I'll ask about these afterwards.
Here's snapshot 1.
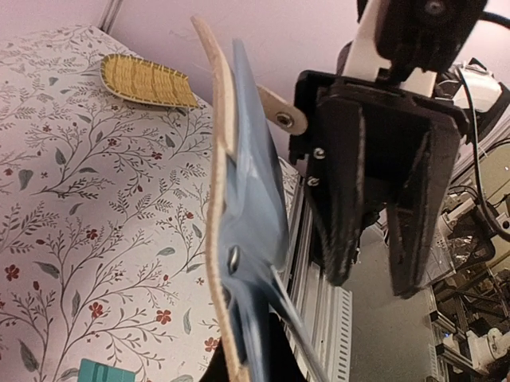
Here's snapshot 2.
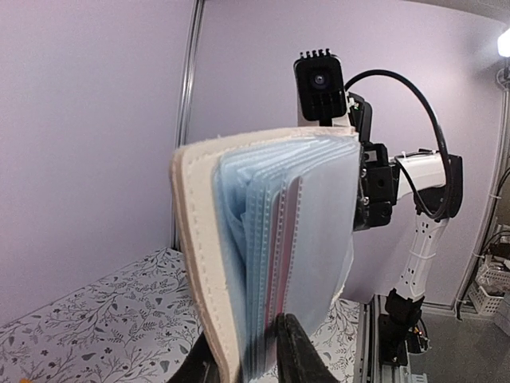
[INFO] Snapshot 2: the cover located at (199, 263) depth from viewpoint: 6.2 centimetres
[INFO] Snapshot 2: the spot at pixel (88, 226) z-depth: 62.9 centimetres
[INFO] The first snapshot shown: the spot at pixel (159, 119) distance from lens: 47.7 centimetres
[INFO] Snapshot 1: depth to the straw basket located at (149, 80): 51.8 centimetres
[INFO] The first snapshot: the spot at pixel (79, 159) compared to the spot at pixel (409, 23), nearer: The spot at pixel (409, 23)
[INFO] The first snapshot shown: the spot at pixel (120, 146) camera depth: 37.9 centimetres
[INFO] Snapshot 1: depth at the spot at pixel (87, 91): 40.5 centimetres
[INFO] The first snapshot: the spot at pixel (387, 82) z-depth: 12.8 centimetres
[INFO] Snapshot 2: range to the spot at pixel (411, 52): 62.2 centimetres
